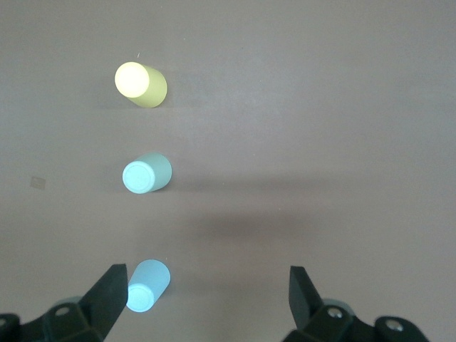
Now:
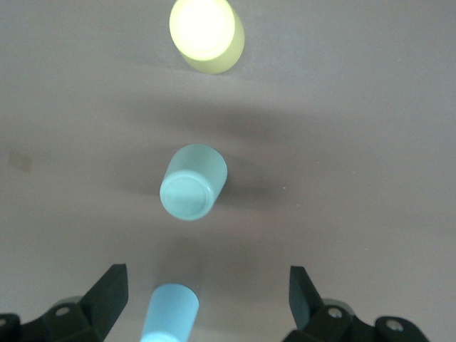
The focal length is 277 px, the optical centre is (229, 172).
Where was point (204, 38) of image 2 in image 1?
[133, 85]
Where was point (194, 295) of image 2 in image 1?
[165, 266]
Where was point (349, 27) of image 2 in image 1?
[226, 68]
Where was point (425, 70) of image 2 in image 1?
[279, 84]
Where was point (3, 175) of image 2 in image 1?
[26, 194]
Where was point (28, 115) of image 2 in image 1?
[42, 151]
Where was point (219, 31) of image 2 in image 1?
[140, 81]
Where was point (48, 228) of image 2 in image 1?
[57, 228]
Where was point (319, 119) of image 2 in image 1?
[222, 124]
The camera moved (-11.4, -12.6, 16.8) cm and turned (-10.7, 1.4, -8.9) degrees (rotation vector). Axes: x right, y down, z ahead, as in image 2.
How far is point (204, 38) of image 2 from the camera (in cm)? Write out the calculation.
In image 1: (133, 85)
Lens distortion: small
With the camera's turn undone = (133, 85) rotated by (10.7, -1.4, 8.9) degrees = (137, 7)
Parallax in x = 137 - 204 = -67 px
Pixels from centre = 137 - 229 = -92 px
Depth = (focal length · move right - pixels from centre · move ahead) / parallax = (277 · (-11.4) - (-92) · 16.8) / (-67) = (-3157.8 - (-1545.6)) / (-67) = -1612.2 / (-67) = 24.1 cm
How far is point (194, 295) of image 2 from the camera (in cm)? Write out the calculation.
In image 1: (165, 266)
Lens distortion: small
With the camera's turn undone = (165, 266) rotated by (10.7, -1.4, 8.9) degrees = (151, 201)
Parallax in y = 201 - 295 = -94 px
Pixels from centre = 201 - 172 = 29 px
Depth = (focal length · move down - pixels from centre · move ahead) / parallax = (277 · (-12.6) - 29 · 16.8) / (-94) = (-3490.2 - 487.2) / (-94) = -3977.4 / (-94) = 42.3 cm
